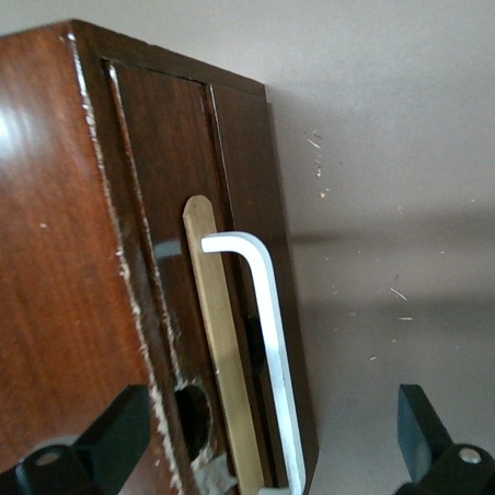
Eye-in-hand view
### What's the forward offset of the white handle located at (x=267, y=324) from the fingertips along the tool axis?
4.6 centimeters

